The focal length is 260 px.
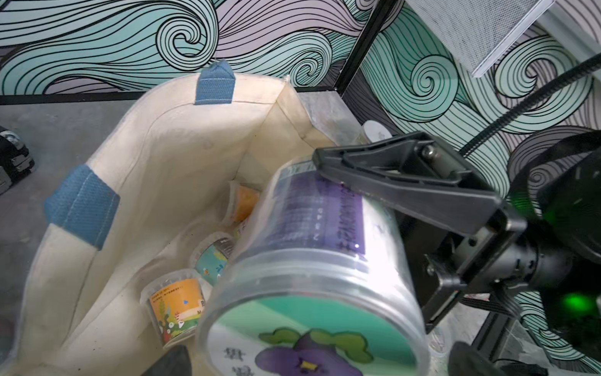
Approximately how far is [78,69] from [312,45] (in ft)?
1.59

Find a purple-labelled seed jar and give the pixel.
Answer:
(314, 249)

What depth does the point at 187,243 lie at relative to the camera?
15.70 inches

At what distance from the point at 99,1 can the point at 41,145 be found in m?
0.21

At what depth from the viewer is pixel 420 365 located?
0.288 ft

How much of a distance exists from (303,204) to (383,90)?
0.75m

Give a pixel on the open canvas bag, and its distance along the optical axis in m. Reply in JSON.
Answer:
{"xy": [147, 157], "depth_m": 0.238}

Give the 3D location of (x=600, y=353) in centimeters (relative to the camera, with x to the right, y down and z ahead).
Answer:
(19.9, 10.2, 15.0)

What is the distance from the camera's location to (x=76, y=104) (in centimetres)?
45.4

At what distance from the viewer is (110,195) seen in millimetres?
192

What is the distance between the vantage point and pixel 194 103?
0.843 ft

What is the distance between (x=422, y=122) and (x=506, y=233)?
2.159 ft

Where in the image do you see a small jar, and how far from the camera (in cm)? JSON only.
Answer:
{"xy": [175, 305], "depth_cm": 32.0}

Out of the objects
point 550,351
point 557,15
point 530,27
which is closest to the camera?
point 557,15

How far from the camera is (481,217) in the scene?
116 millimetres

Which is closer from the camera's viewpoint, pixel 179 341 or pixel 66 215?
pixel 66 215

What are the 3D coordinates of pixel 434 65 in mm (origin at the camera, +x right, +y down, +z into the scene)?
(340, -289, 648)

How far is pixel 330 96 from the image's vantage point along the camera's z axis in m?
0.79

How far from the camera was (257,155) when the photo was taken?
384 millimetres

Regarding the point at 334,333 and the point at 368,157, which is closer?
the point at 334,333
